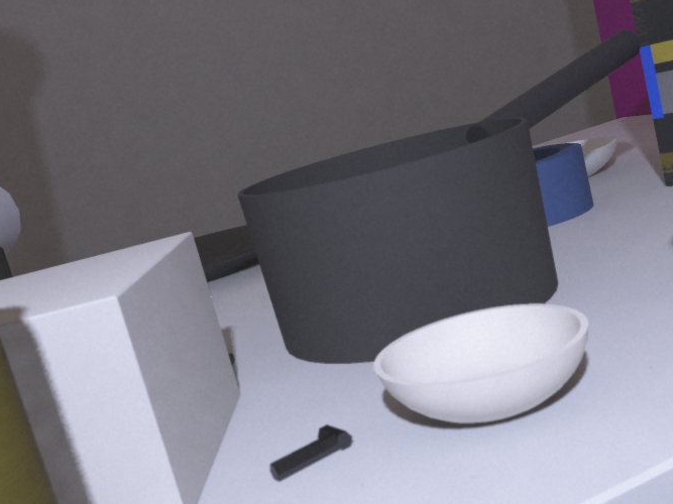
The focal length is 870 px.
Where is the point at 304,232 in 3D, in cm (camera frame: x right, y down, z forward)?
(-1.6, -1.0, 44.0)

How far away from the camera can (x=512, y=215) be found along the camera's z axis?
445 mm

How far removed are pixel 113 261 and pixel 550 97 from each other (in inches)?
12.53

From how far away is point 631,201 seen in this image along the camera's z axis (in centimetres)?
66.0

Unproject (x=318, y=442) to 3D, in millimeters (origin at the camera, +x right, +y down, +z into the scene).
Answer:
(-7, 75, 342)

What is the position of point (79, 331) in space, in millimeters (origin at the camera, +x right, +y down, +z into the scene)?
(-90, 28, 303)

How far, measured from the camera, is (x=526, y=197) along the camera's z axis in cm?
45.6

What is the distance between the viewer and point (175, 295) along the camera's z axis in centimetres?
37.3

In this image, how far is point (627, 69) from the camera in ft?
3.84

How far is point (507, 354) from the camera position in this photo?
37.9 centimetres

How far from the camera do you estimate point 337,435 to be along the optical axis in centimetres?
34.4

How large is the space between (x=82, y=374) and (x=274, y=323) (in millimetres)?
276

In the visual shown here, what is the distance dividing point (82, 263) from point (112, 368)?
126 millimetres

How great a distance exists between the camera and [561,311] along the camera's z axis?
362 millimetres

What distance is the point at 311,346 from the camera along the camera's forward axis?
466 mm
